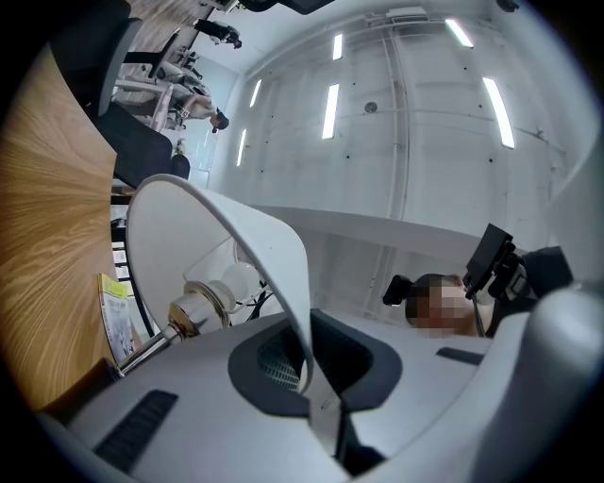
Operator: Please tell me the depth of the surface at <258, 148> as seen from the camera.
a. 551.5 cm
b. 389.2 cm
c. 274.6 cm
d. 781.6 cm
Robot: b
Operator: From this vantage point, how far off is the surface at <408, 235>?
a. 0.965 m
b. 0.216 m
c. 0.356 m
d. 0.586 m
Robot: a
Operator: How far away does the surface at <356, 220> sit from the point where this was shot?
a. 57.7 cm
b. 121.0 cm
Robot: b
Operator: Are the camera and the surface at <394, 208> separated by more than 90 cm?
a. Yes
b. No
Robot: a
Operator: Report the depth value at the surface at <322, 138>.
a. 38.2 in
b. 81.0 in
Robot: b
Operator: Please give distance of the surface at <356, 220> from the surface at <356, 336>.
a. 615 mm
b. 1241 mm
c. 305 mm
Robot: b
